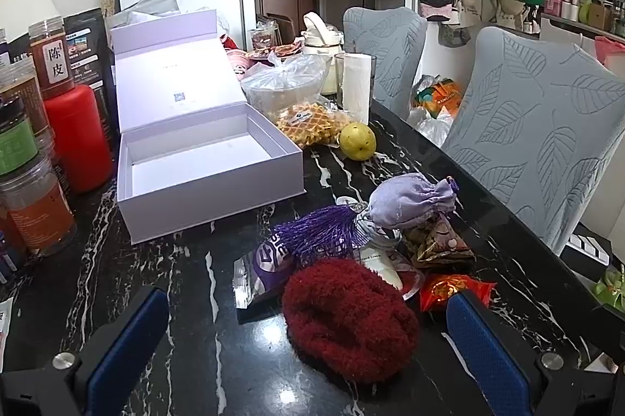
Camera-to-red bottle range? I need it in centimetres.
38.7 cm

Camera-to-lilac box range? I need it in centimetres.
51.0 cm

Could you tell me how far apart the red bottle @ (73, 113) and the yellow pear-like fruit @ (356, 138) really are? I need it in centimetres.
40.7 cm

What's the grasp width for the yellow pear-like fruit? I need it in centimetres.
5.2 cm

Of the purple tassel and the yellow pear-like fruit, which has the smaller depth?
The purple tassel

